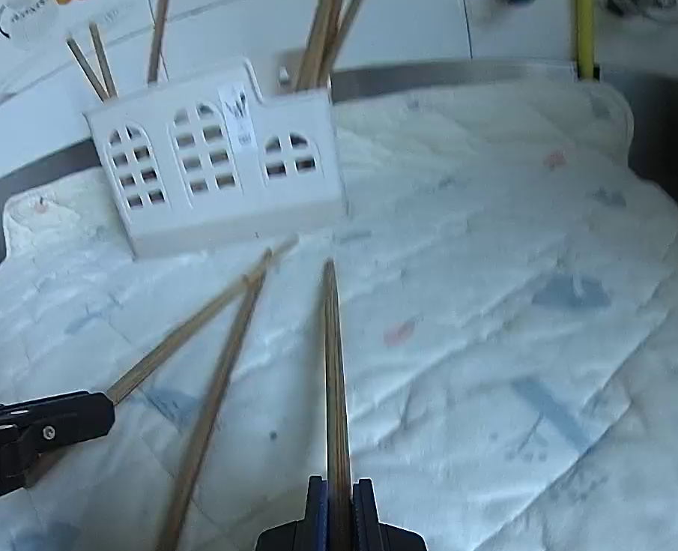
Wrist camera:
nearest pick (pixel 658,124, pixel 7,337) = pixel 7,337
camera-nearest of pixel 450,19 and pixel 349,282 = pixel 349,282
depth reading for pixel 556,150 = 43.3 centimeters
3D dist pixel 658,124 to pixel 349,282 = 41.2 centimeters
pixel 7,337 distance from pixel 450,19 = 51.0 centimeters
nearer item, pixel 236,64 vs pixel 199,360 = pixel 199,360
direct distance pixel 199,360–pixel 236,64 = 20.9 centimeters
